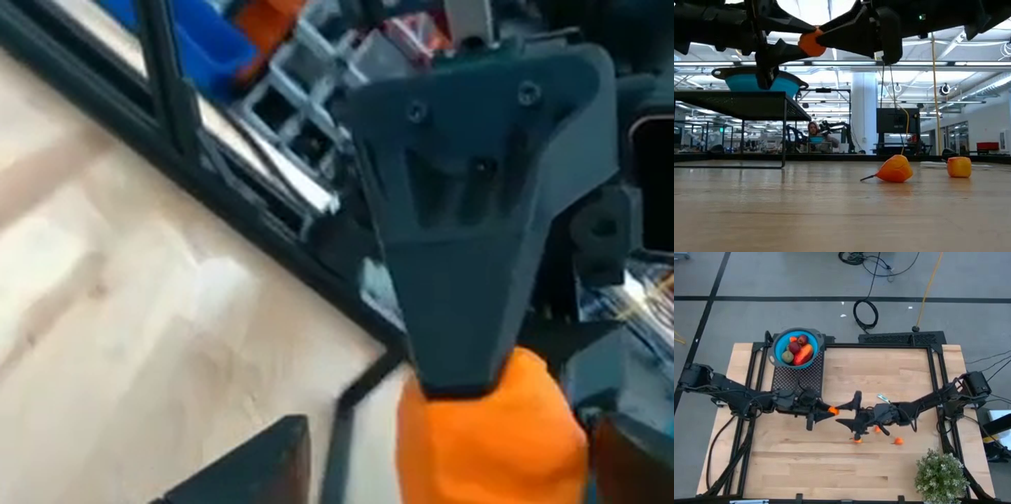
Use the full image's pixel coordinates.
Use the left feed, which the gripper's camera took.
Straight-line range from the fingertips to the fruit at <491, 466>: 8 millimetres.
